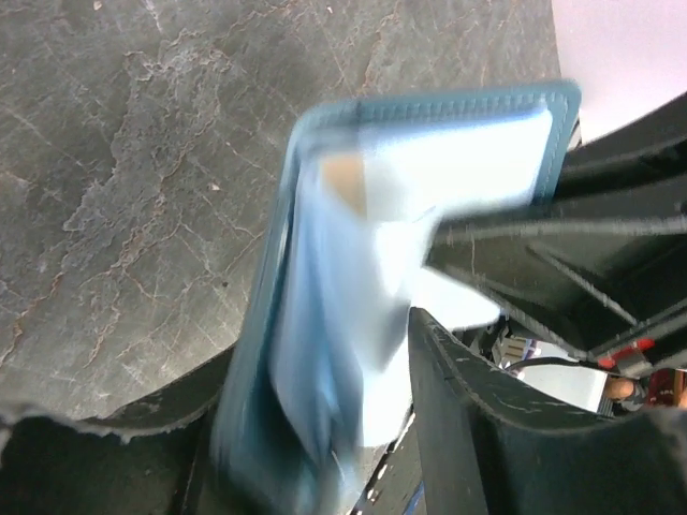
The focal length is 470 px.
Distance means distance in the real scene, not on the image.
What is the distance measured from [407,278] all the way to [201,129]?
0.366ft

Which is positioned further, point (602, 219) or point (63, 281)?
point (63, 281)

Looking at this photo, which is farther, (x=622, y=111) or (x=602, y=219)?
(x=622, y=111)

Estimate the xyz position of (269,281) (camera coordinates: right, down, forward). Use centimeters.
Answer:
(-1.7, 0.6, 10.9)

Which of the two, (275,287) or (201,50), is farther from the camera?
(201,50)

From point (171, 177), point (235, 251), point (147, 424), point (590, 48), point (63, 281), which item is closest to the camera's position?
point (147, 424)

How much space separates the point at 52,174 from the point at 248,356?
10.5 centimetres

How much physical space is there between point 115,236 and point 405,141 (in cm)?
11.5

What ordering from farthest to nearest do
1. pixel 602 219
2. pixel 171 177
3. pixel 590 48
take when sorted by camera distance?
pixel 590 48, pixel 171 177, pixel 602 219

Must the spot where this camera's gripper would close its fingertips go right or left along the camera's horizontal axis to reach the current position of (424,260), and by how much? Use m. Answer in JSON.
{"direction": "right", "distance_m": 0.024}

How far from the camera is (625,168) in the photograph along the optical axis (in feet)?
0.472

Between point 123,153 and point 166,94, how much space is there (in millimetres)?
30

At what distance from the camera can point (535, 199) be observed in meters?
0.141

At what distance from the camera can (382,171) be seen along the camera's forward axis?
12.0cm

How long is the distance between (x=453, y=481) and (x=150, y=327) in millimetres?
141

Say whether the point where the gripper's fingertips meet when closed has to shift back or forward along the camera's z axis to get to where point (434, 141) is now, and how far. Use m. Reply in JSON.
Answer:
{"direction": "back", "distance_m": 0.031}

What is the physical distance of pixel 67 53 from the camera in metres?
0.153

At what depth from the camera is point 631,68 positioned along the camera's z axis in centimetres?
52.0

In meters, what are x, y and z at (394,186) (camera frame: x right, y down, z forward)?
(0.014, -0.019, 0.124)

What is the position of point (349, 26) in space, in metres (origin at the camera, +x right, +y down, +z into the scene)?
(0.003, -0.127, 0.254)

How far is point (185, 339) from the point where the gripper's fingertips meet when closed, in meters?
0.084

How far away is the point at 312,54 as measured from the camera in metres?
0.236

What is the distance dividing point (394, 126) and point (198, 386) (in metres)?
0.076

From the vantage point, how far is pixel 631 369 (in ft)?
0.535

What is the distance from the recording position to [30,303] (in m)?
0.152

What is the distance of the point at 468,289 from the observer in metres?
0.159

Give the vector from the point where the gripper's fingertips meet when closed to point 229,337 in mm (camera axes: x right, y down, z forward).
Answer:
(-54, 18, 65)
